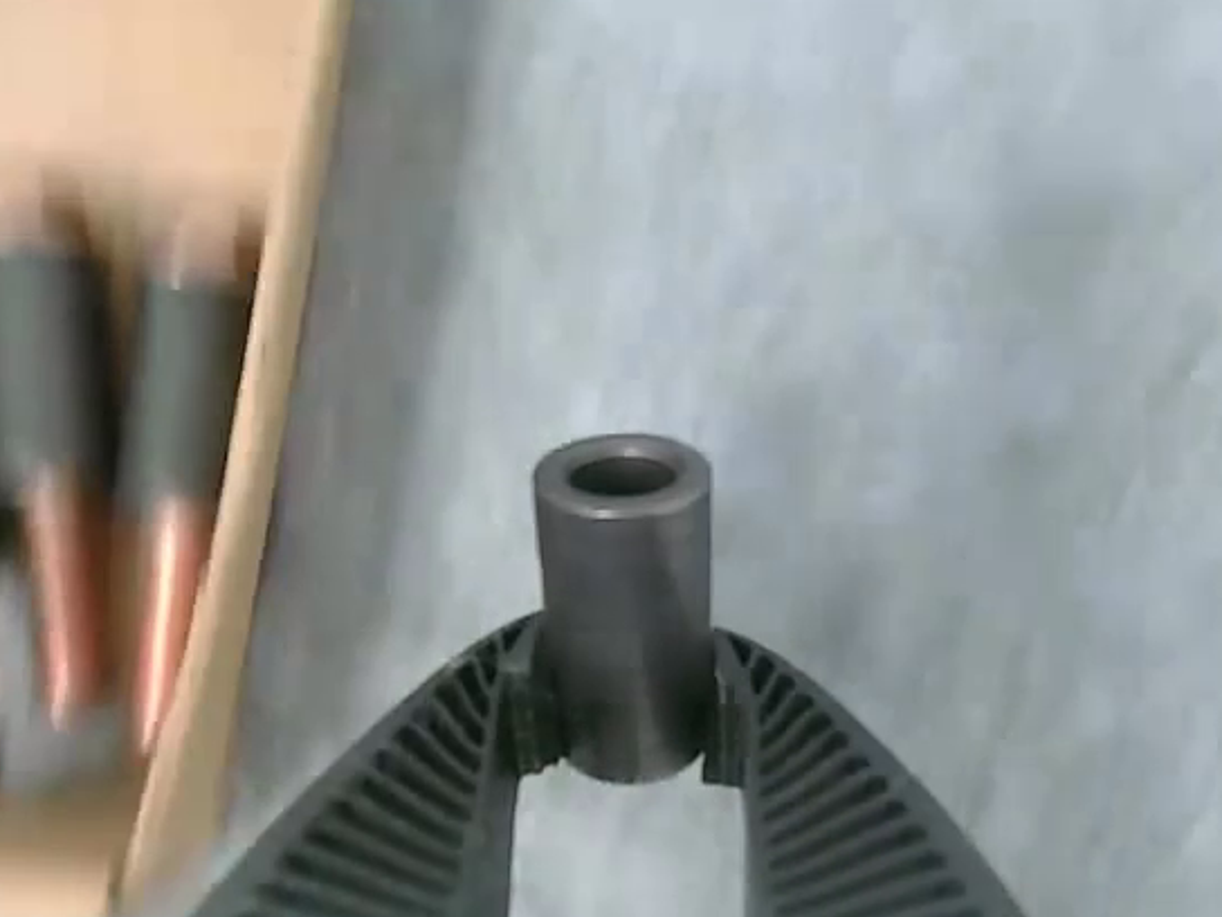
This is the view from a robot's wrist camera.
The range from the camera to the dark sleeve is 102 millimeters.
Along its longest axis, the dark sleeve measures 39 millimeters.
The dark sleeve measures 18 millimeters across.
